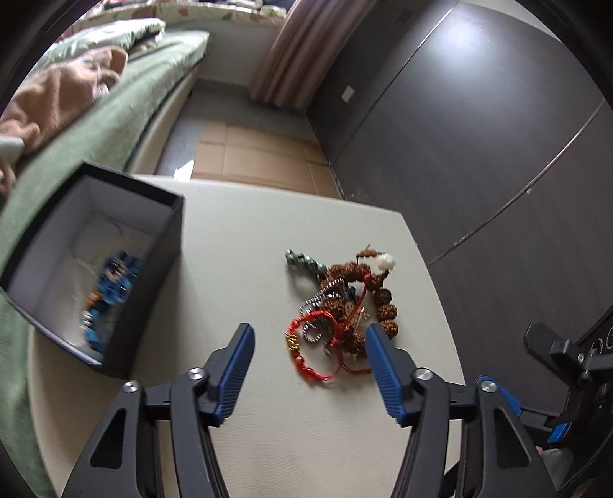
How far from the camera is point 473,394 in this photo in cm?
6.2

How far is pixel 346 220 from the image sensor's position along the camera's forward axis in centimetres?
28.0

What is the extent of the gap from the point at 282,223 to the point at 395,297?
0.148m

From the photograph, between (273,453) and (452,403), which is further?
(273,453)

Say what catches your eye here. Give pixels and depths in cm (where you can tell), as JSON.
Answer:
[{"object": "cream table", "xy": [267, 421], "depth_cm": 13.8}, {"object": "black open box", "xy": [169, 244], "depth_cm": 13.5}, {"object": "green sheet", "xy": [95, 126]}]

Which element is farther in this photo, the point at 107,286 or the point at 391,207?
the point at 391,207

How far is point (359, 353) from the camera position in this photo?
0.192m

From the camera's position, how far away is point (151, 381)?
0.116m

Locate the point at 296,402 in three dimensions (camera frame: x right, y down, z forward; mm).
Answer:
(-9, 101, 154)

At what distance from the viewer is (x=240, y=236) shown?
0.205 m

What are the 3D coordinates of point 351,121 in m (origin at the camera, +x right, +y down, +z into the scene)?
(0.215, -0.730, 1.014)

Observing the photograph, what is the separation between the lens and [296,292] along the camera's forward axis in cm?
20.3

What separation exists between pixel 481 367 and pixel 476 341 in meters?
0.075

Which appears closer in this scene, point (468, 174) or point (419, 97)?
point (468, 174)

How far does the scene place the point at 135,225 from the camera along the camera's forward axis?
0.508ft

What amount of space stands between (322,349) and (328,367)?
0.017 meters

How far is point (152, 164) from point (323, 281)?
66.7cm

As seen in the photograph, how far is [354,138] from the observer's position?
99.6 centimetres
